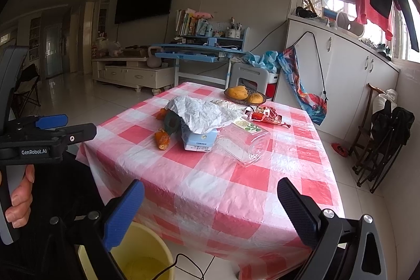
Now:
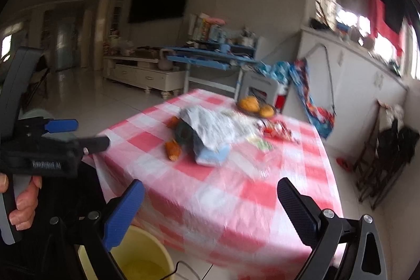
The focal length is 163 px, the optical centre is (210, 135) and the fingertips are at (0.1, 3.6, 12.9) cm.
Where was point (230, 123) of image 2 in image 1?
[217, 109]
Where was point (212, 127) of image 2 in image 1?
[199, 114]
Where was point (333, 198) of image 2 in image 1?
[329, 180]
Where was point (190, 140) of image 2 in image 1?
[178, 128]
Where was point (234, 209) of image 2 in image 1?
[224, 192]
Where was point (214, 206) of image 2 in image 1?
[204, 190]
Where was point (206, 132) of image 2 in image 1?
[192, 118]
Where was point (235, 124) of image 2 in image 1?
[222, 110]
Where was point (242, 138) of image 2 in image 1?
[229, 122]
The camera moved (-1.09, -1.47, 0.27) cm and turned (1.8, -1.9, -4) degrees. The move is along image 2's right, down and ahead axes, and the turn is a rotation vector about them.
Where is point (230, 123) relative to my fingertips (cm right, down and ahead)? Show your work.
Same point in image 1: (217, 109)
Lens distortion: small
With the camera's turn undone = (217, 109) rotated by (-1.8, 1.9, 4) degrees = (224, 115)
Shift in y = 115 − 123 = -8 px, too small to triangulate
Depth by eye ≈ 28.9 cm
Right of the camera ≈ 3.7 cm
Down from the camera ≈ -2.1 cm
Offset = (right, down, depth) − fingertips = (3.7, -2.1, 28.9) − (0.1, 3.6, 12.9) = (3.6, -5.7, 16.0) cm
Is that point where the fingertips would close? no
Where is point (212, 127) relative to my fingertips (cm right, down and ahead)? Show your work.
Same point in image 1: (199, 114)
Lens distortion: small
With the camera's turn undone = (199, 114) rotated by (-1.8, 1.9, 4) degrees = (206, 119)
Shift in y = 119 − 127 = -8 px, too small to triangulate
Depth by eye ≈ 26.0 cm
Right of the camera = (x − centre x) × depth ÷ focal length = (212 − 210) × 26.0 ÷ 163 = 0.3 cm
Down from the camera = (y − centre y) × depth ÷ focal length = (127 − 135) × 26.0 ÷ 163 = -1.3 cm
Offset = (right, down, depth) − fingertips = (0.3, -1.3, 26.0) − (0.1, 3.6, 12.9) = (0.2, -4.9, 13.1) cm
Is that point where the fingertips would close? no
